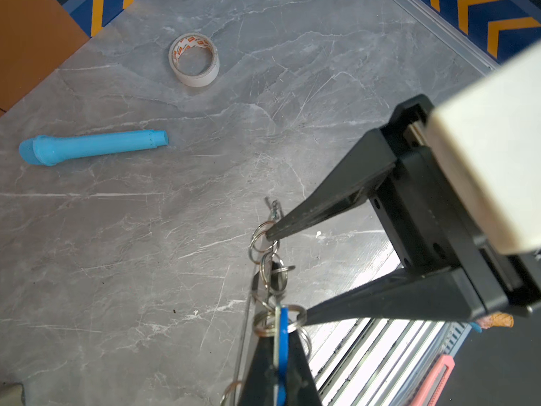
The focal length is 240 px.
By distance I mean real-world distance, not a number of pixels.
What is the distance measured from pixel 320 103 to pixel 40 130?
0.53 meters

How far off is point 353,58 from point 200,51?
0.31 m

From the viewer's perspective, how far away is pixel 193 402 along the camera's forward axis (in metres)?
0.40

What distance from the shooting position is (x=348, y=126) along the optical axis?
476 millimetres

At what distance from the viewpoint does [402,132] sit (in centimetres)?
13.0

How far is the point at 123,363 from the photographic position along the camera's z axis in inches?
16.28

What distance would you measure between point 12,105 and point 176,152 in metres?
0.32

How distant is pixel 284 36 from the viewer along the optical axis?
0.51m

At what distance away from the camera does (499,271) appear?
0.333ft

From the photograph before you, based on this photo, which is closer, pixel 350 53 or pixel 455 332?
pixel 455 332

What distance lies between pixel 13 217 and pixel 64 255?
0.375ft

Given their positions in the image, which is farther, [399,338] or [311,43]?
[311,43]

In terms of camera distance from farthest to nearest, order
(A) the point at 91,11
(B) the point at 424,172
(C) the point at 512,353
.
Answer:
(A) the point at 91,11 → (C) the point at 512,353 → (B) the point at 424,172

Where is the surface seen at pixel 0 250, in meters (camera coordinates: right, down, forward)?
(-0.469, 0.077, 0.441)

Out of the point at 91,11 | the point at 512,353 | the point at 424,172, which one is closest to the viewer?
the point at 424,172

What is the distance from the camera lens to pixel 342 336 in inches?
16.84

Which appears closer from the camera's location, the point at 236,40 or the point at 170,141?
the point at 170,141

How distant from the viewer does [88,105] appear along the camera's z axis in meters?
0.48

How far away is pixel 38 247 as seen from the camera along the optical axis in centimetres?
44.2

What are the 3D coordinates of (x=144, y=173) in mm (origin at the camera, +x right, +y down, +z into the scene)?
(-232, -51, 461)

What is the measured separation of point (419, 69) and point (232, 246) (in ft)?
1.66

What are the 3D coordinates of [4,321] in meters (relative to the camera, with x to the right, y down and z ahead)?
(-0.444, 0.186, 0.424)

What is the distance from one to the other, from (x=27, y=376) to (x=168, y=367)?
22.7cm
